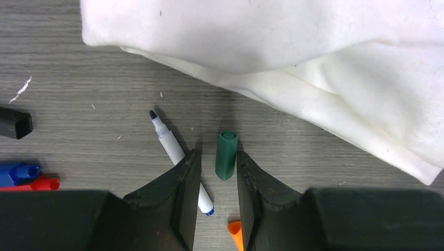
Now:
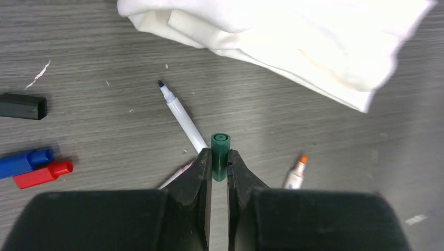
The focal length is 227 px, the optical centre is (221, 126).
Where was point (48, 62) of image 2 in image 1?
[30, 78]
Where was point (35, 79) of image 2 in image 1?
[18, 94]
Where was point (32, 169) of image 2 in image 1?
[15, 184]
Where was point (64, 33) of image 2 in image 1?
[44, 47]
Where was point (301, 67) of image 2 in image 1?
[340, 121]
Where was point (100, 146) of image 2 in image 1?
[87, 168]
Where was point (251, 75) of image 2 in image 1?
[270, 115]
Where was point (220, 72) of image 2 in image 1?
[228, 109]
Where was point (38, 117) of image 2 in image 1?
[17, 136]
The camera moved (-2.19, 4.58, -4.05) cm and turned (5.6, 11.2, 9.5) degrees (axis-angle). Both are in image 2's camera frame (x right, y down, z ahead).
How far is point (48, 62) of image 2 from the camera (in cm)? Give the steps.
Match in image 1: (30, 78)
Lens distortion: small
With the camera's turn undone = (30, 78) rotated by (-5.6, -11.2, -9.5) degrees = (-64, 136)
Parallax in x = -64 − 48 = -112 px
Pixels from centre = -64 − 221 = -285 px
Depth = (focal length × move right − pixels from centre × move ahead) ÷ parallax = (227 × (-2.19) − (-285) × (-4.05)) ÷ (-112) = (-497.13 − 1154.25) ÷ (-112) = -1651.38 ÷ (-112) = 14.7 cm
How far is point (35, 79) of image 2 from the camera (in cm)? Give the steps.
Match in image 1: (18, 94)
Lens distortion: small
With the camera's turn undone = (18, 94) rotated by (-5.6, -11.2, -9.5) degrees = (-81, 158)
Parallax in x = -81 − 35 = -116 px
Pixels from centre = -81 − 221 = -302 px
Depth = (focal length × move right − pixels from centre × move ahead) ÷ parallax = (227 × (-2.19) − (-302) × (-4.05)) ÷ (-116) = (-497.13 − 1223.1) ÷ (-116) = -1720.23 ÷ (-116) = 14.8 cm
